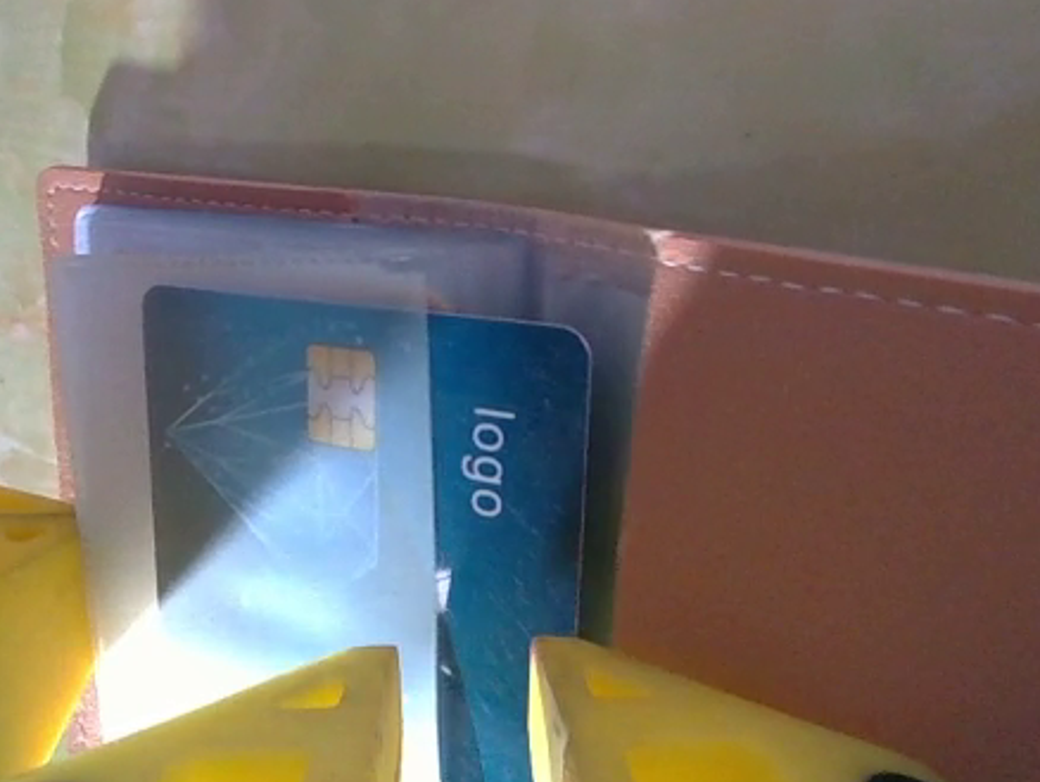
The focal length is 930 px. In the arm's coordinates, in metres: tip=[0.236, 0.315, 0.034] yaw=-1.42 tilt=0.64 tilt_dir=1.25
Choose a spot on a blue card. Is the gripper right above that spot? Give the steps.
Blue card: pixel (502, 431)
Going straight down, the gripper lands at: (484, 671)
Gap right in the image ~ 0.002 m
Gap up in the image ~ 0.026 m
Image right, in the arm's axes = (cos(yaw), sin(yaw)) = (cos(-1.42), sin(-1.42)) = (0.150, -0.989)
Image up, in the arm's axes = (-sin(yaw), cos(yaw)) = (0.989, 0.150)
Move = gap right * image right + gap up * image up = 0.002 * (0.150, -0.989) + 0.026 * (0.989, 0.150) = (0.026, 0.002) m
Target = tip + move = (0.236, 0.315) + (0.026, 0.002) = (0.262, 0.317) m
Distance to move = sqrt(0.026**2 + 0.002**2) = 0.026 m
Lined up (within 0.02 m)? 0.026 >= 0.02, so no
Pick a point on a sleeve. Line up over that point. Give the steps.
Sleeve: pixel (112, 469)
Going straight down, the gripper lands at: (484, 671)
Gap right in the image ~ -0.049 m
Gap up in the image ~ 0.016 m
Image right, in the arm's axes = (cos(yaw), sin(yaw)) = (cos(-1.42), sin(-1.42)) = (0.150, -0.989)
Image up, in the arm's axes = (-sin(yaw), cos(yaw)) = (0.989, 0.150)
Move = gap right * image right + gap up * image up = -0.049 * (0.150, -0.989) + 0.016 * (0.989, 0.150) = (0.008, 0.051) m
Target = tip + move = (0.236, 0.315) + (0.008, 0.051) = (0.244, 0.366) m
Distance to move = sqrt(0.008**2 + 0.051**2) = 0.052 m
Lined up to begin with (within 0.02 m)? 0.052 >= 0.02, so no
